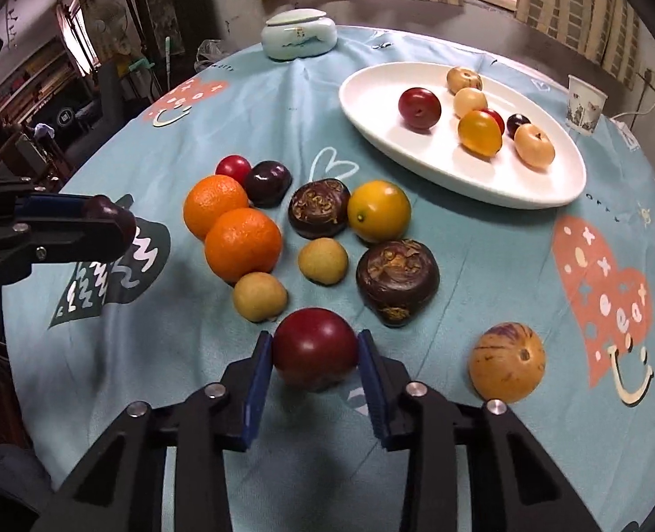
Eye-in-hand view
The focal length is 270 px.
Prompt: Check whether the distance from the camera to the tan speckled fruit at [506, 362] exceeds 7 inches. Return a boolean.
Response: False

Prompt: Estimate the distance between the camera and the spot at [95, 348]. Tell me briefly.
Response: It's roughly 5.5 inches from the lens.

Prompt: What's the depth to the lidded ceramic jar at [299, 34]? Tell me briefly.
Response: 12.7 inches.

